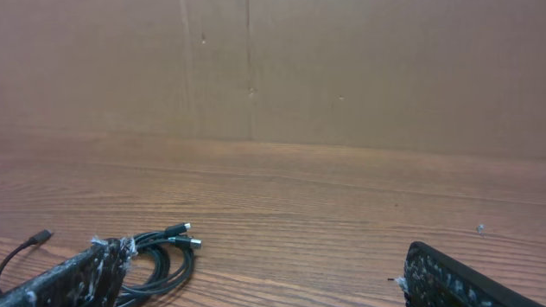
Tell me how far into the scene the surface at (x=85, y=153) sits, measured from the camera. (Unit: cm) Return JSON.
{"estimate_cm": 61}

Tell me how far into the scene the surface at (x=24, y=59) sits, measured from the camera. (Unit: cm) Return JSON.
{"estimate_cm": 68}

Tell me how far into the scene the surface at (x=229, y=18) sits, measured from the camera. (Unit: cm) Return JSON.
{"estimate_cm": 56}

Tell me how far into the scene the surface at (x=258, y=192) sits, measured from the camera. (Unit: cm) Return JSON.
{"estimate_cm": 46}

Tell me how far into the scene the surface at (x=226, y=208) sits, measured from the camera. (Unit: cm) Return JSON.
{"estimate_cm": 43}

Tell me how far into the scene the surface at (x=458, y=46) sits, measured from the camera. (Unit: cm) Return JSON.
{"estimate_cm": 51}

